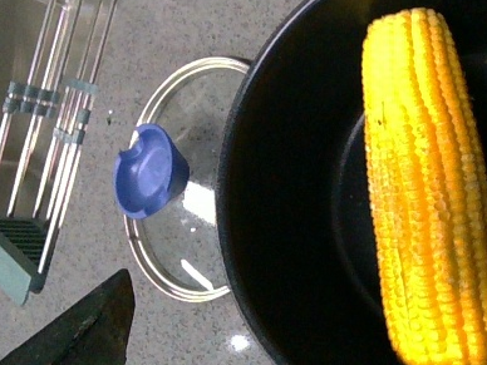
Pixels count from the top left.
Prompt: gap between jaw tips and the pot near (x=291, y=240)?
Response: 0.151 m.

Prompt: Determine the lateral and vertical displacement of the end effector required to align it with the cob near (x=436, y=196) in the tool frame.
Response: Right by 0.048 m, down by 0.037 m.

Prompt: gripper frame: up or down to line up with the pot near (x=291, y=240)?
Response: Down.

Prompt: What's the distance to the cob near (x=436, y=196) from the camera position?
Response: 0.195 m.

